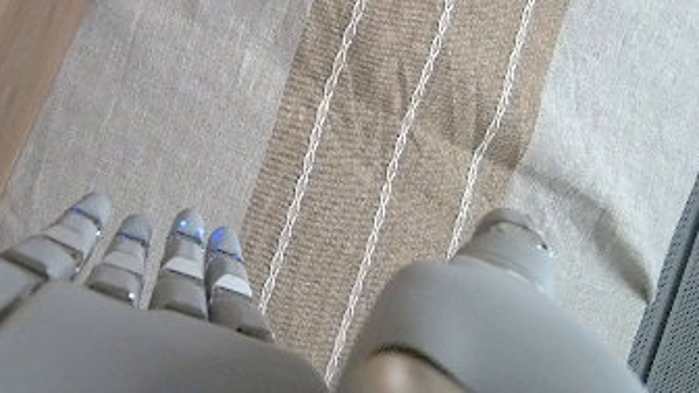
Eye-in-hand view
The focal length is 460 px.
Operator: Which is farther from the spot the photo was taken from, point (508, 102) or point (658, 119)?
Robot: point (658, 119)
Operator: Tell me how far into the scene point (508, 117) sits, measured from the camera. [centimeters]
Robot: around 65 cm
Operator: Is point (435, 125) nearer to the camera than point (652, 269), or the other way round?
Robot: point (435, 125)
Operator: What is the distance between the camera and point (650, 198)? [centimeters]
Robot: around 74 cm
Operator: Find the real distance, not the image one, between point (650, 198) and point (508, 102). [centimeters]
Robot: around 25 cm
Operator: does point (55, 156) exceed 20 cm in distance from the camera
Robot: yes
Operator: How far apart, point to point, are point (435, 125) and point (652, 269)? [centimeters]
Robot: around 36 cm
